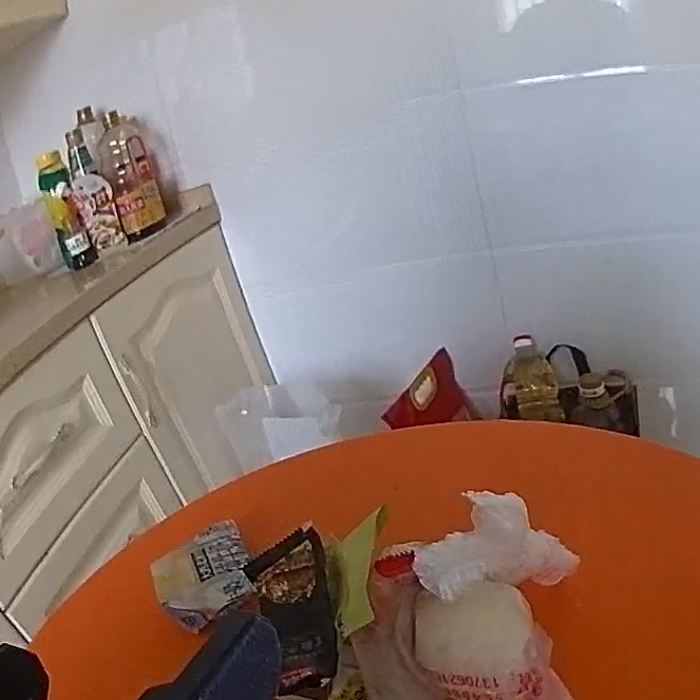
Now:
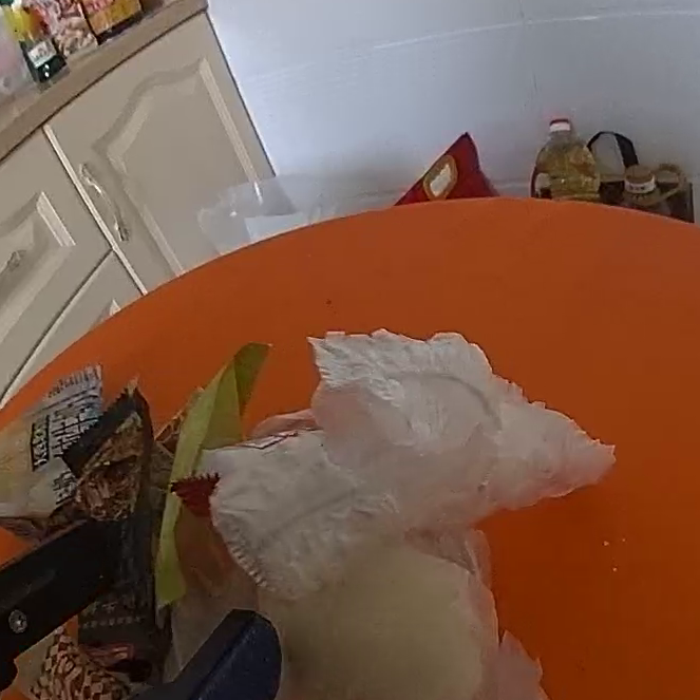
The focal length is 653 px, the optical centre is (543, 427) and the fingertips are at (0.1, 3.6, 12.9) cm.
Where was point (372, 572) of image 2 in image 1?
[478, 591]
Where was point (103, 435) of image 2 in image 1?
[277, 555]
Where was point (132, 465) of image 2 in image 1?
[306, 571]
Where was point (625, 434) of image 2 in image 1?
[587, 554]
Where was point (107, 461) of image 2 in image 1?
[284, 570]
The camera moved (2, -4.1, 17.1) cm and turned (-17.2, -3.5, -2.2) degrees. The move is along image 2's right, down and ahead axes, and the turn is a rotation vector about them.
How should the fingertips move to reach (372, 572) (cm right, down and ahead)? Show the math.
In image 1: (478, 591)
Lens distortion: small
With the camera's turn undone = (478, 591) rotated by (17.2, 3.5, 2.2) degrees = (517, 390)
Disparity in y = 390 - 572 = -182 px
Pixels from centre = 390 - 427 = -37 px
Depth = (focal length * move down - pixels from centre * move ahead) / disparity = (653 * (-4.1) - (-37) * 17.1) / (-182) = (-2677.3 - (-632.7)) / (-182) = -2044.6 / (-182) = 11.2 cm
Right of the camera ≈ -3.1 cm
Down from the camera ≈ 2.6 cm
From the fingertips = (right, down, depth) - fingertips = (-3.1, 2.6, 11.2) - (0.1, 3.6, 12.9) = (-3.2, -1.0, -1.7) cm
Between the fingers? maybe
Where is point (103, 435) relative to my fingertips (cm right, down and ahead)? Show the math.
In image 1: (277, 555)
Lens distortion: too large to triangulate
Depth by eye ≈ 18.3 cm
Right of the camera ≈ -14.8 cm
Down from the camera ≈ 0.3 cm
From the fingertips = (right, down, depth) - fingertips = (-14.8, 0.3, 18.3) - (0.1, 3.6, 12.9) = (-14.9, -3.3, 5.4) cm
Between the fingers? no
